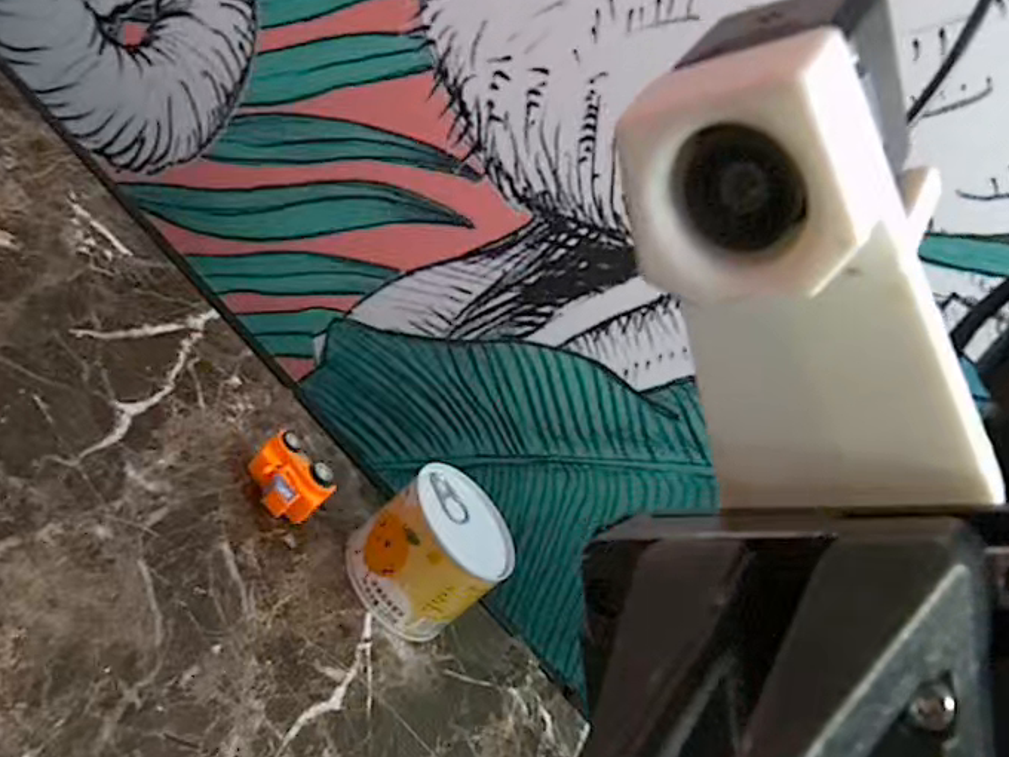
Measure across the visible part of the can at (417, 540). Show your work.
Physical size ≈ 7.0 cm
Edges: (386, 506), (474, 603)
Size in pixels = √((474 − 386)² + (603 − 506)²) = 131 px
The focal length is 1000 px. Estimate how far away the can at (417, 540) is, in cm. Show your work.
Depth = focal length × physical size ÷ size in pixels = 1000 × 7.0 ÷ 131 = 53.4 cm
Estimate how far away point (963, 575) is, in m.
0.147
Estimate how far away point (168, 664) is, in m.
0.438
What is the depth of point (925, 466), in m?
0.174
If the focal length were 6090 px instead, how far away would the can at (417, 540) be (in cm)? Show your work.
Depth = focal length × physical size ÷ size in pixels = 6090 × 7.0 ÷ 131 = 325.4 cm
